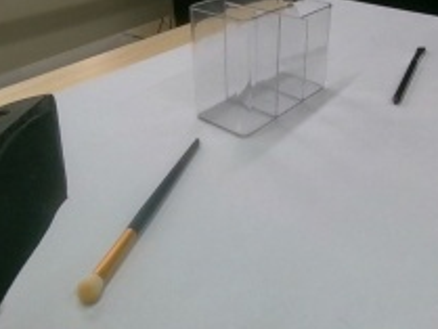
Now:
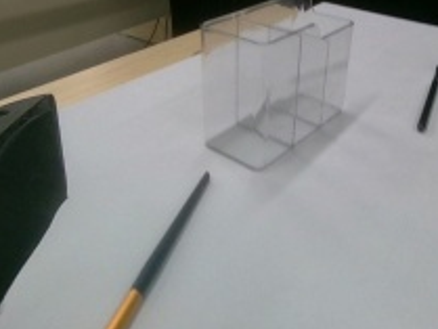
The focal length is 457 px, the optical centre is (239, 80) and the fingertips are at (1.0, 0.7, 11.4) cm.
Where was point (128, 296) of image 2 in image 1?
[124, 233]
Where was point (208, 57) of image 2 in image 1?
[197, 35]
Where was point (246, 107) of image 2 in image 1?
[234, 83]
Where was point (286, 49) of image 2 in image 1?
[266, 27]
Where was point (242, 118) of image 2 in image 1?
[231, 94]
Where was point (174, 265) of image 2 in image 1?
[166, 212]
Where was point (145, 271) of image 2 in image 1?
[139, 215]
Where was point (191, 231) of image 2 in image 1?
[182, 185]
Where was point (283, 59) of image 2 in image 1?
[265, 37]
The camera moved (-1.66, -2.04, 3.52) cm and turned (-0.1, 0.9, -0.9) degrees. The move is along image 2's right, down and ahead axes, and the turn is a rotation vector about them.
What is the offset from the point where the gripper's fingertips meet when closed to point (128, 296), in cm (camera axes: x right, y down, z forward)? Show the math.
In image 1: (124, 233)
Lens distortion: small
Corrected for the turn = (124, 233) rotated by (0.1, -0.9, 0.9) degrees = (114, 231)
Shift in y = 231 − 296 = -65 px
Pixels from centre = 231 − 80 = 151 px
Depth = (focal length × move down − pixels from centre × move ahead) / shift = (457 × (-2.04) − 151 × 3.52) / (-65) = (-932.28 − 531.52) / (-65) = -1463.8 / (-65) = 22.5 cm
Right of the camera ≈ -5.5 cm
Down from the camera ≈ 10.8 cm
From the fingertips = (right, down, depth) − fingertips = (-5.5, 10.8, 22.5) − (1.0, 0.7, 11.4) = (-6.5, 10.1, 11.1) cm
Is that point where the fingertips would close? no
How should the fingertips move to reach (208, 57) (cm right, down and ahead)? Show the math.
In image 1: (197, 35)
Lens distortion: small
Corrected for the turn = (197, 35) rotated by (0.1, -0.9, 0.9) degrees = (190, 33)
Shift in y = 33 − 57 = -24 px
Pixels from centre = 33 − 80 = -47 px
Depth = (focal length × move down − pixels from centre × move ahead) / shift = (457 × (-2.04) − (-47) × 3.52) / (-24) = (-932.28 − (-165.44)) / (-24) = -766.84 / (-24) = 32.0 cm
Right of the camera = (x − centre x) × depth / focal length = (208 − 239) × 32.0 / 457 = -2.2 cm
Down from the camera = (y − centre y) × depth / focal length = (57 − 80) × 32.0 / 457 = -1.6 cm
From the fingertips = (right, down, depth) − fingertips = (-2.2, -1.6, 32.0) − (1.0, 0.7, 11.4) = (-3.2, -2.3, 20.6) cm
Is that point where the fingertips would close? no
